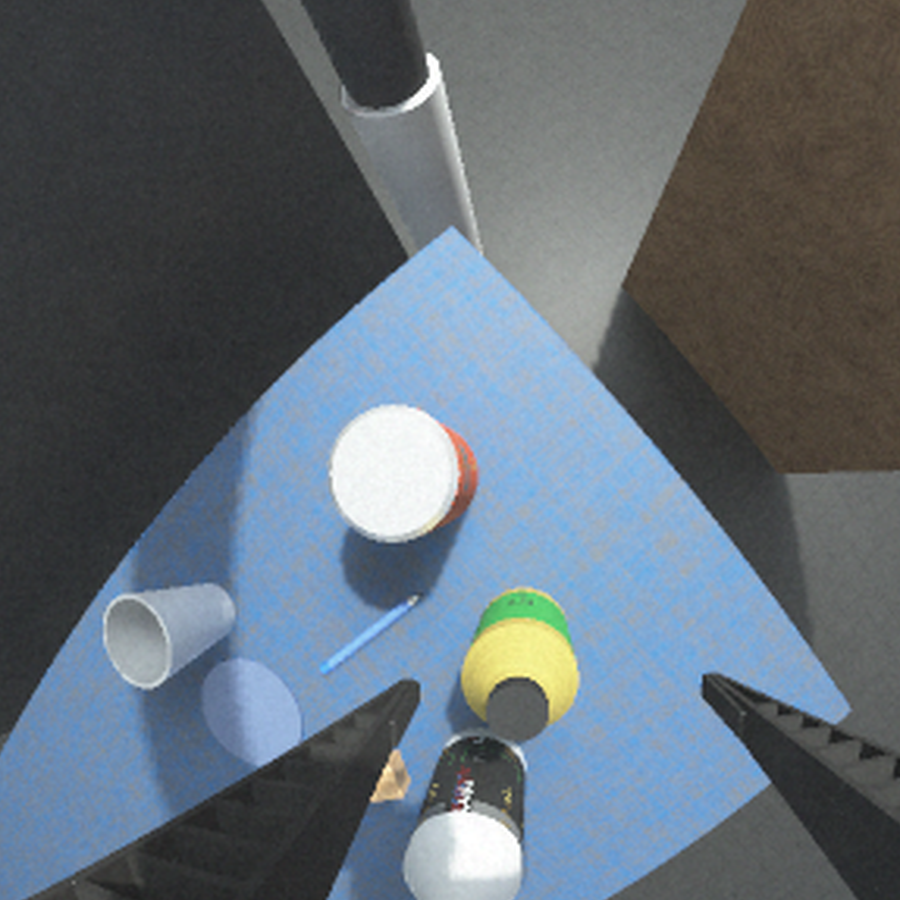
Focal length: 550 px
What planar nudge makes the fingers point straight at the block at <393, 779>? 4.3 in left, 6.5 in down
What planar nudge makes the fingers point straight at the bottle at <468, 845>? 1.6 in left, 5.4 in down
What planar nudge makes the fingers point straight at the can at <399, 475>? 3.0 in left, 2.5 in up
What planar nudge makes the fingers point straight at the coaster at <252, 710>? 9.4 in left, 5.1 in down
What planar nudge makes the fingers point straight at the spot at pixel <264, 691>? 8.8 in left, 4.3 in down
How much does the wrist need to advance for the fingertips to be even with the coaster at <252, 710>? about 10.1 in
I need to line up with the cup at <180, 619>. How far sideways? 9.7 in left
